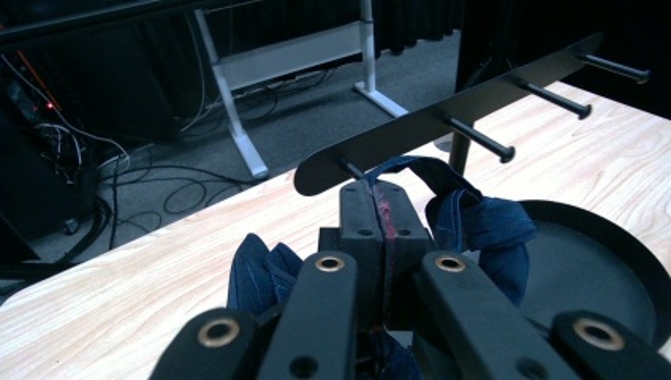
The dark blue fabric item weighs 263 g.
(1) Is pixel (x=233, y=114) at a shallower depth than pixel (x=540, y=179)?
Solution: Nope
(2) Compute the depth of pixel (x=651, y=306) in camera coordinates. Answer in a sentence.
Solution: Pixel (x=651, y=306) is at a depth of 28.2 centimeters.
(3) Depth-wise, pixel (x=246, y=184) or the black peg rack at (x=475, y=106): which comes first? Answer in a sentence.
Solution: From the camera's viewpoint, the closer of pixel (x=246, y=184) and the black peg rack at (x=475, y=106) is the black peg rack at (x=475, y=106).
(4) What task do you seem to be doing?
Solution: Hanging blue fabric on a rack
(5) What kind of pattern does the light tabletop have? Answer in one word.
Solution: Woodgrain
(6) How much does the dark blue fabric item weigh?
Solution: 263 g
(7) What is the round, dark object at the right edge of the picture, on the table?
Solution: It is a round black tray-like base with a raised rim.
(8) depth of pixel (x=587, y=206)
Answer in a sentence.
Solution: The depth of pixel (x=587, y=206) is 36.6 centimeters.
